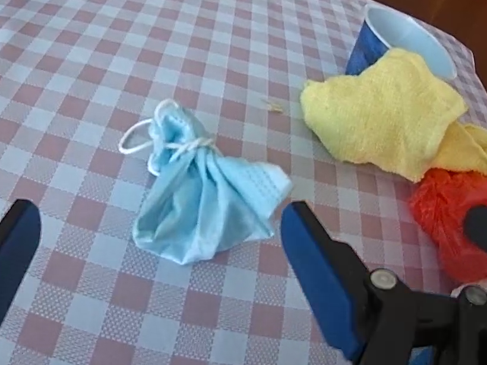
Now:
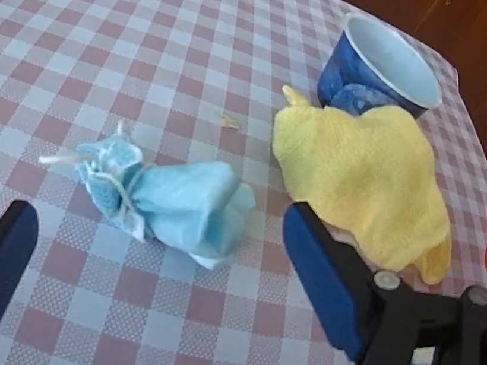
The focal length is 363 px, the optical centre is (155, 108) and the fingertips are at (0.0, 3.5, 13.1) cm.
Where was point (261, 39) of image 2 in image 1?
[291, 34]
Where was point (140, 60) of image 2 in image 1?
[190, 59]
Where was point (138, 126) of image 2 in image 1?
[198, 113]
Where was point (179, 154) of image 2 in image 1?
[236, 135]
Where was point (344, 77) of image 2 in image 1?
[369, 60]
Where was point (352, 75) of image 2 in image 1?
[375, 57]
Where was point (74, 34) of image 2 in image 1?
[128, 39]
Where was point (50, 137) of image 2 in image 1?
[122, 127]
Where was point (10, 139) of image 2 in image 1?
[86, 131]
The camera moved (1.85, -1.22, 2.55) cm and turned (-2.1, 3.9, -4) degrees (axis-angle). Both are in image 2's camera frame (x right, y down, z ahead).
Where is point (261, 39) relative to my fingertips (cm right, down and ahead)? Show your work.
Match in image 1: (291, 34)
Lens distortion: too large to triangulate
Depth ≈ 26.2 cm
Right of the camera ≈ 7.9 cm
Down from the camera ≈ -5.2 cm
From the fingertips = (right, down, depth) - fingertips = (7.9, -5.2, 26.2) - (0.0, 3.5, 13.1) = (7.9, -8.7, 13.1) cm
Between the fingers? no
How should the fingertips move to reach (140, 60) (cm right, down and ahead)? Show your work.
Match in image 1: (190, 59)
Lens distortion: small
Corrected for the turn = (190, 59) rotated by (2.1, -3.9, 4) degrees = (169, 47)
Shift in x = 169 - 140 = 29 px
Pixels from centre = 169 - 155 = 14 px
Depth = (focal length · move right - pixels from centre · move ahead) / shift = (363 · 1.85 - 14 · 2.55) / 29 = (671.55 - 35.7) / 29 = 635.85 / 29 = 21.9 cm
Right of the camera = (x - centre x) · depth / focal length = (140 - 155) · 21.9 / 363 = -0.9 cm
Down from the camera = (y - centre y) · depth / focal length = (60 - 108) · 21.9 / 363 = -2.9 cm
From the fingertips = (right, down, depth) - fingertips = (-0.9, -2.9, 21.9) - (0.0, 3.5, 13.1) = (-0.9, -6.4, 8.8) cm
Between the fingers? no
